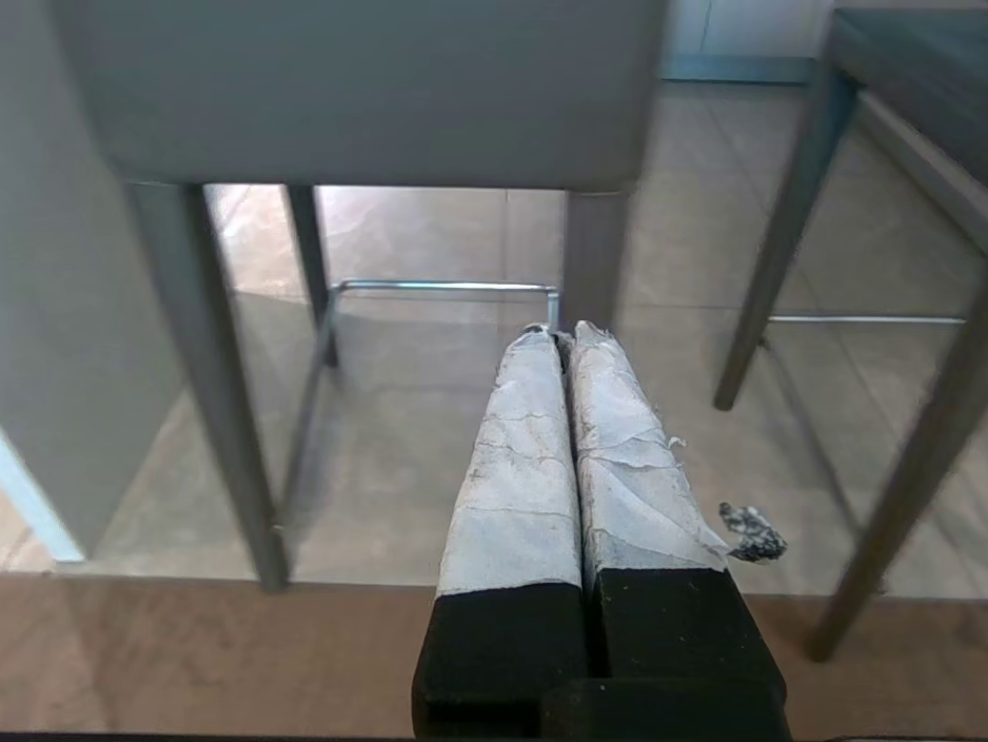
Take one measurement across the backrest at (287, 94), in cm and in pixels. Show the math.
True size ≈ 35.9 cm
Opposite edges: (82, 94), (650, 94)
Size in pixels = 650 - 82 = 568 px
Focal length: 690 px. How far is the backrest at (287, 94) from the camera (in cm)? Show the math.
Depth = focal length * true size / size in pixels = 690 * 35.9 / 568 = 43.6 cm
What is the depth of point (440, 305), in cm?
126.3
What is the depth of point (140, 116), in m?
0.44
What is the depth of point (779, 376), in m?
1.13
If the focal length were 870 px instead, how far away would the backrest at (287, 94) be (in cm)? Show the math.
Depth = focal length * true size / size in pixels = 870 * 35.9 / 568 = 55.0 cm
